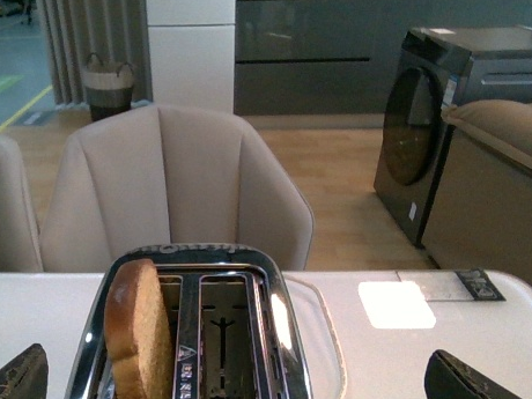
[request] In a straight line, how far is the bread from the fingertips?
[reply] 19.0 cm
